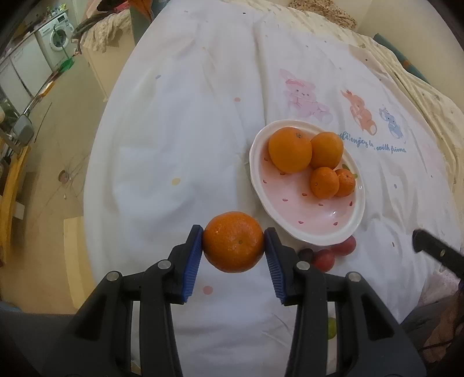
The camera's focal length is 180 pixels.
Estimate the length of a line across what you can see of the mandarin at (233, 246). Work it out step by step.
True span ≈ 4.0 cm
Opposite edges: (232, 211), (234, 273)
Apparent span = √((234 − 232)² + (273 − 211)²) = 62 px
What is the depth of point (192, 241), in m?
0.097
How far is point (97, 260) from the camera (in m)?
0.160
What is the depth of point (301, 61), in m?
0.374
